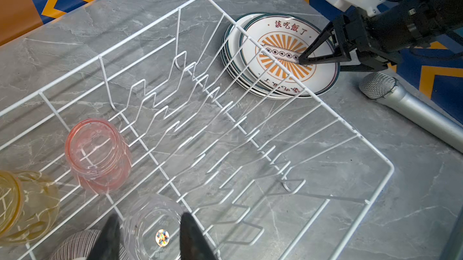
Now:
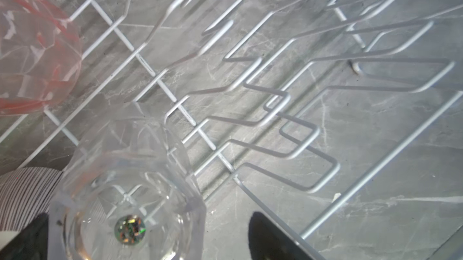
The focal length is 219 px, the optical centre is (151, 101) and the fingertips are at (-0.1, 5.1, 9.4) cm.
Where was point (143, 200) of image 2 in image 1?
[166, 223]
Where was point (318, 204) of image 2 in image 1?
out of view
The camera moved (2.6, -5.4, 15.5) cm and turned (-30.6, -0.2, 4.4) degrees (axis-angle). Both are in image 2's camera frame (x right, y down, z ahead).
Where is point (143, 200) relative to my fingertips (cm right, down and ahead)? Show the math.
Same point in image 1: (166, 223)
Lens distortion: small, but non-square pixels can throw off triangulation
Estimated depth ≈ 9.2 cm
Right of the camera ≈ -0.3 cm
Down from the camera ≈ 3.9 cm
Offset = (right, down, depth) - fingertips = (-0.3, 3.9, 9.2) - (-0.1, 5.1, 9.4) = (-0.2, -1.2, -0.2) cm
If I closed now, would that point be between the fingertips? maybe
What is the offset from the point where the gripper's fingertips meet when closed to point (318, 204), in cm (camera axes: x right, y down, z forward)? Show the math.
Same point in image 1: out of view, so can't triangulate
Estimated depth ≈ 21.9 cm
Right of the camera ≈ 16.9 cm
Down from the camera ≈ 9.6 cm
Offset = (right, down, depth) - fingertips = (16.9, 9.6, 21.9) - (-0.1, 5.1, 9.4) = (17.0, 4.5, 12.5) cm
If I closed now, would that point be between the fingertips? no
